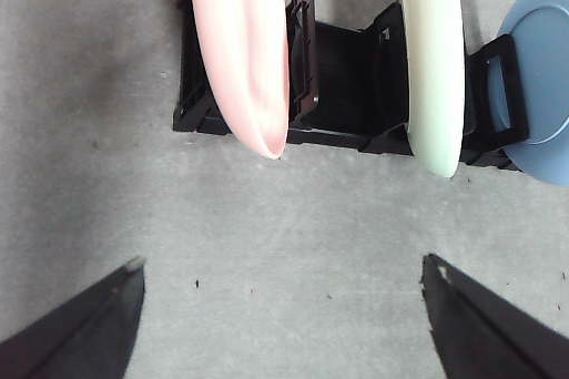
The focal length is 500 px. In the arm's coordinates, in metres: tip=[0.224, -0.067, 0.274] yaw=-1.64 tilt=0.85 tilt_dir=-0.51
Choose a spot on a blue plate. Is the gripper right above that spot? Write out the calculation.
Blue plate: at (568, 23)
Spot straight below the gripper: (121, 327)
Gap right in the image ≈ 0.307 m
Gap up in the image ≈ 0.238 m
Image right, in the arm's axes = (cos(yaw), sin(yaw)) = (cos(-1.64), sin(-1.64)) = (-0.069, -0.998)
Image up, in the arm's axes = (-sin(yaw), cos(yaw)) = (0.998, -0.069)
Move = gap right × image right + gap up × image up = 0.307 × (-0.069, -0.998) + 0.238 × (0.998, -0.069) = (0.216, -0.323) m
New position = tip + move = (0.224, -0.067) + (0.216, -0.323) = (0.440, -0.390) m
Distance to move = √(0.216² + (-0.323)²) = 0.389 m
Lined up (within 0.02 m)? 0.389 ≥ 0.02, so no
